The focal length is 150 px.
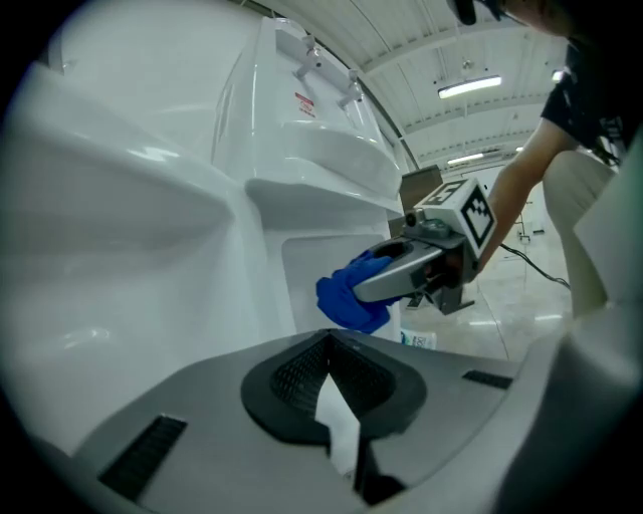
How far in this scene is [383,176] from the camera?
170 mm

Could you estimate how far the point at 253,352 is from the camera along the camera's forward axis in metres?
0.07

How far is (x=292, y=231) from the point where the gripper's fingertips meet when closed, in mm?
91

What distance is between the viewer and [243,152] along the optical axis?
79mm

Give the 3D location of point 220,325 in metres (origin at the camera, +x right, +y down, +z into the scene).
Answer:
(-0.053, 0.036, 0.065)

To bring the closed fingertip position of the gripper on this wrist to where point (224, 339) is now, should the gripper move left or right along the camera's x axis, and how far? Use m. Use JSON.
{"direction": "left", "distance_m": 0.060}

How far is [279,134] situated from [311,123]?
0.092 feet

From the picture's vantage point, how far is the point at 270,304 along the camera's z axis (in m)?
0.09

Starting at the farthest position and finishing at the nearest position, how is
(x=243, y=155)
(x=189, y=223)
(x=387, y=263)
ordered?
(x=387, y=263), (x=243, y=155), (x=189, y=223)

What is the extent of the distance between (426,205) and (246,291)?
8.39 inches

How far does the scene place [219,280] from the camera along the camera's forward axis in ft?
0.22

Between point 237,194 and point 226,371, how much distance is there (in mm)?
89

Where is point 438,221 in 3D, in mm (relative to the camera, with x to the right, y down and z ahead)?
(131, -40, 146)

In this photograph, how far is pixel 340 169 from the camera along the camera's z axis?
4.92 inches

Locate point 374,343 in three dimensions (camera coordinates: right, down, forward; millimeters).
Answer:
(30, 52, 80)

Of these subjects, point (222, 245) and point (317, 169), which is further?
point (317, 169)

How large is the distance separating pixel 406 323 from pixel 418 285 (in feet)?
1.78

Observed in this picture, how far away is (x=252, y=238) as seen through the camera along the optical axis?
8.5 cm

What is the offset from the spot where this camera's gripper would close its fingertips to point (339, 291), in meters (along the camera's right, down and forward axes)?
(0.007, -0.018, 0.037)

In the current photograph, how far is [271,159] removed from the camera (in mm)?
87

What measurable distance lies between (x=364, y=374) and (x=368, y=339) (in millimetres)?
23

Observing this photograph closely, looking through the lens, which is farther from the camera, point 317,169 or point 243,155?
point 317,169

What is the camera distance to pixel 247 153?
0.261 ft

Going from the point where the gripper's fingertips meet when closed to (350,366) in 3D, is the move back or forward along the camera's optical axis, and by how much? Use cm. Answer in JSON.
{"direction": "back", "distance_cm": 3.3}

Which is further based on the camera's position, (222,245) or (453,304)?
(453,304)

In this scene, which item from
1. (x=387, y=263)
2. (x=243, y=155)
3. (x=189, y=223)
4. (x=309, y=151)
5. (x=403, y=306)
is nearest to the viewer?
(x=189, y=223)

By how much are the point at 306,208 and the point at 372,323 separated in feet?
0.44
